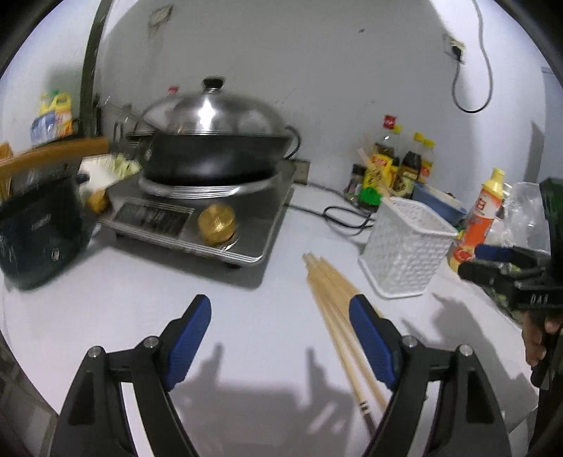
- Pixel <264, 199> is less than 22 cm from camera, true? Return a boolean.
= false
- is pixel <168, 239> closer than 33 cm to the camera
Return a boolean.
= true
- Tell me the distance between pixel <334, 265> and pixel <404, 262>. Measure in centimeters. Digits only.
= 11.6
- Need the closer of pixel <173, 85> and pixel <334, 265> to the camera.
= pixel <334, 265>
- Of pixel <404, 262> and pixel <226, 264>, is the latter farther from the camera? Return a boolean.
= true
